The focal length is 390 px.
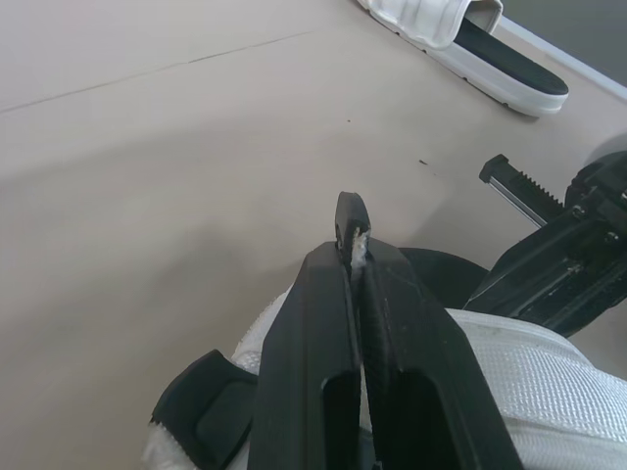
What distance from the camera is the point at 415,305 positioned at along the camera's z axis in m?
0.067

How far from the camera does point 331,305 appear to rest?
0.067 meters

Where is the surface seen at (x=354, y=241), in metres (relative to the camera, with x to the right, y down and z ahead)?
(0.008, 0.001, 0.082)

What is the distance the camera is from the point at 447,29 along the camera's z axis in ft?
1.112

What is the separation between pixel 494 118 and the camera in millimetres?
344

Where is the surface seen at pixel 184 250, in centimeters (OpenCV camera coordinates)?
(-5.6, 0.6, 16.2)

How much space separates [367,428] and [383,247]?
0.119 feet

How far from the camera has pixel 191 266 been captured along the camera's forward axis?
158 millimetres

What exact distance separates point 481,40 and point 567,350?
342mm

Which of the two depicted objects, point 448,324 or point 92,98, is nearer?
point 448,324

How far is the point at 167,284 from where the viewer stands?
150 millimetres

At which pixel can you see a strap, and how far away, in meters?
(351,211), 0.087 meters

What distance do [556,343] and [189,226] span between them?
142 millimetres

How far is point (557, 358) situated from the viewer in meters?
0.096

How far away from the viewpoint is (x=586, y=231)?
5.32 inches

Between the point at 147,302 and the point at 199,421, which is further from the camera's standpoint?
the point at 147,302

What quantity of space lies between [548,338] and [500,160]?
10.9 cm

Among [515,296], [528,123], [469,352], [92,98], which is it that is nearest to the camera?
[469,352]
